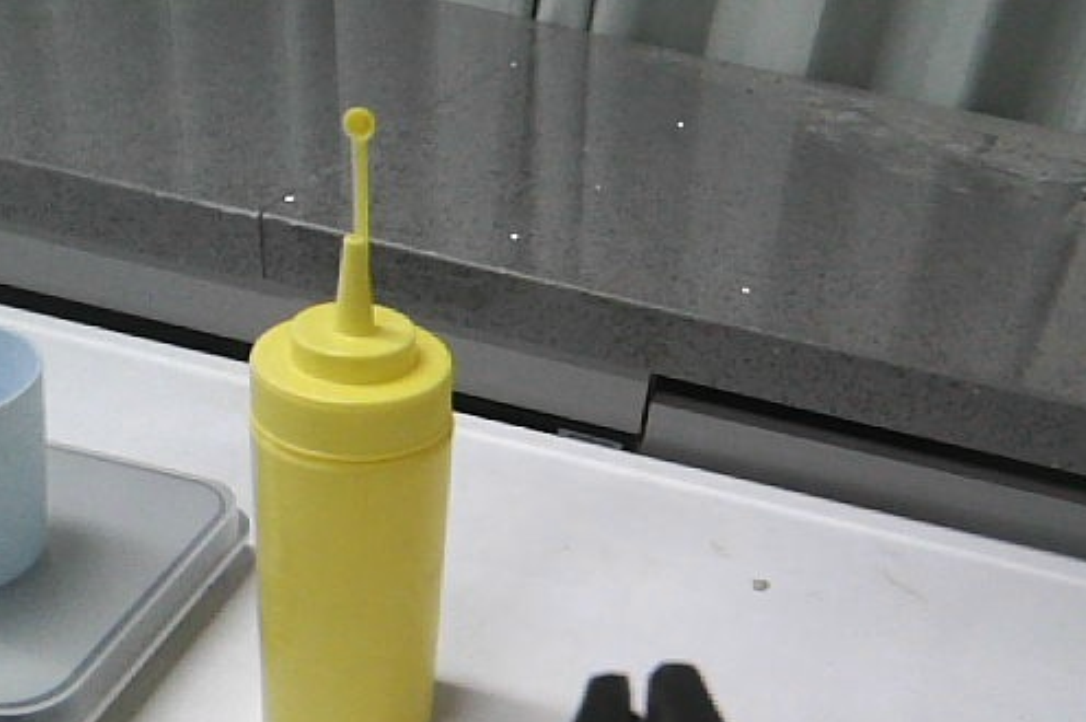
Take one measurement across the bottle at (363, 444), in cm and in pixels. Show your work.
Actual size ≈ 5.9 cm
Edge pixels: (252, 444), (449, 444)
Size in pixels = 449 - 252 = 197 px
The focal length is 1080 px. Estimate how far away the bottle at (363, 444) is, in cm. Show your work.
Distance from the camera = focal length · actual size / size in pixels = 1080 · 5.9 / 197 = 32.3 cm
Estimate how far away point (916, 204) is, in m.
0.790
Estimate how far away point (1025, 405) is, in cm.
55.0
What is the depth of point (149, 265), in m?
0.623
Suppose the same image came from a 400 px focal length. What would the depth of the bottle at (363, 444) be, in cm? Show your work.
Distance from the camera = focal length · actual size / size in pixels = 400 · 5.9 / 197 = 12.0 cm
